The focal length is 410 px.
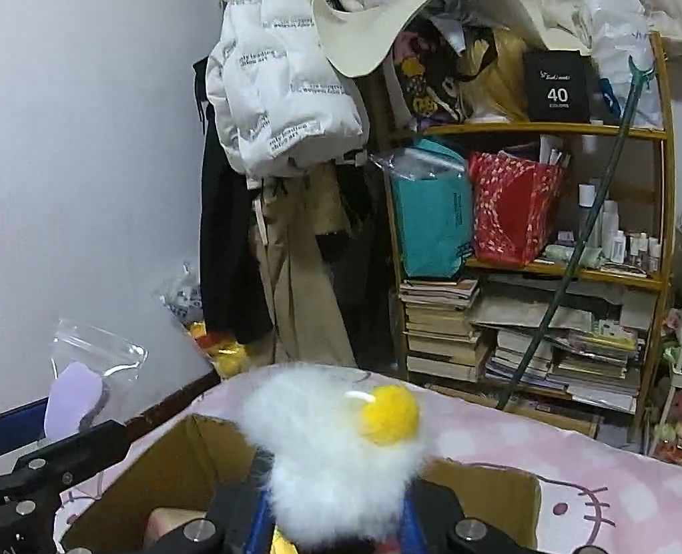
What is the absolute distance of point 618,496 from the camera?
257mm

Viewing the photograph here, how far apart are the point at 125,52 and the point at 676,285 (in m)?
1.58

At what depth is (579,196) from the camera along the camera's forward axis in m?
0.84

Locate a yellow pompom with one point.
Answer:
[388,415]

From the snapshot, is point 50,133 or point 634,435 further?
point 50,133

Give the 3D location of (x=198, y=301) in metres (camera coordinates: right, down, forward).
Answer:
(-0.404, 0.061, 1.122)

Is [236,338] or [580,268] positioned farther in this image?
[236,338]

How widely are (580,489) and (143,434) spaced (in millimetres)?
1243

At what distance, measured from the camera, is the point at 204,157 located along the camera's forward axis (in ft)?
3.45

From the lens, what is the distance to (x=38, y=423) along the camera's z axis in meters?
0.15

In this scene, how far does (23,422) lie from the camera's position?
14.4 cm

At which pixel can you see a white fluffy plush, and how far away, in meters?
(337, 472), 0.092 meters

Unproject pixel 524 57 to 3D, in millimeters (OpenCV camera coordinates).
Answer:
(404, -513, 769)

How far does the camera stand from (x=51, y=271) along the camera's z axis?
2.990 ft

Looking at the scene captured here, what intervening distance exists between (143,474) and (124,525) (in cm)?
4.0

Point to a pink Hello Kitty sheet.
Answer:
[670, 538]

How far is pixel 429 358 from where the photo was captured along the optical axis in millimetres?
1098

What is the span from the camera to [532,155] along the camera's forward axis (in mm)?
821

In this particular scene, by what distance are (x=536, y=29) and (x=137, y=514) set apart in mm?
1066

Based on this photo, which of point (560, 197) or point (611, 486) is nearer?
point (611, 486)
